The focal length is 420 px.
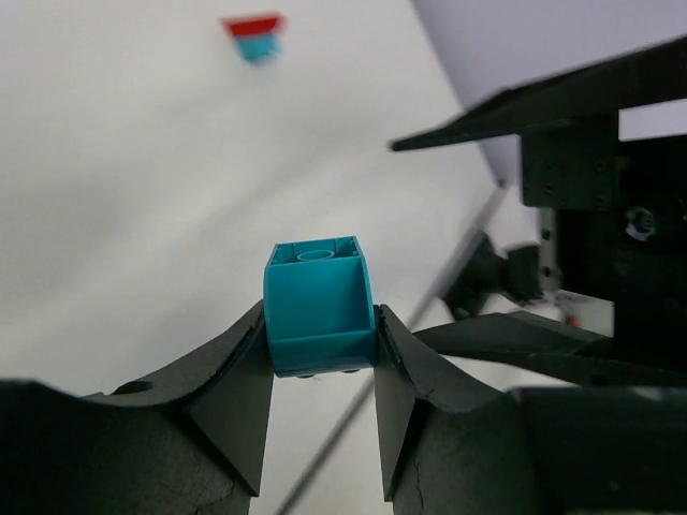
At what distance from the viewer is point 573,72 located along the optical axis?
0.528 ft

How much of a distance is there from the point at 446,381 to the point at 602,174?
0.499ft

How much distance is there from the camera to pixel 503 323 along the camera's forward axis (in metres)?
0.206

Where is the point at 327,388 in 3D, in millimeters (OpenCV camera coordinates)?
(-16, 145, 473)

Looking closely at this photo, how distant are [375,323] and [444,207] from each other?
1.884 feet

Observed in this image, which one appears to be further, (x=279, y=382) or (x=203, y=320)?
(x=279, y=382)

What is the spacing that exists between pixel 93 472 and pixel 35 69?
0.406 meters

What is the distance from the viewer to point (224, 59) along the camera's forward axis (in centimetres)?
45.2

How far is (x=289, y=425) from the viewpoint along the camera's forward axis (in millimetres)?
435

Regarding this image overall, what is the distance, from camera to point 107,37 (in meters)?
0.375

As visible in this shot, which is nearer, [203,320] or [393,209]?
[203,320]

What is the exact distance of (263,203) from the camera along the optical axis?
0.456m

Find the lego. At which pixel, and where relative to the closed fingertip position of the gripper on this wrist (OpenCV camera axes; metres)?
[318, 305], offset (-0.001, -0.004, -0.020)

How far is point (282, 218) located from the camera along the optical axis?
46.9cm

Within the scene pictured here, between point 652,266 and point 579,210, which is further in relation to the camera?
point 579,210

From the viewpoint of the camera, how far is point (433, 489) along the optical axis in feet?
0.200

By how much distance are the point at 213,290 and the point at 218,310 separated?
0.067ft

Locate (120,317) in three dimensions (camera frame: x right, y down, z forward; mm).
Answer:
(-185, 48, 349)
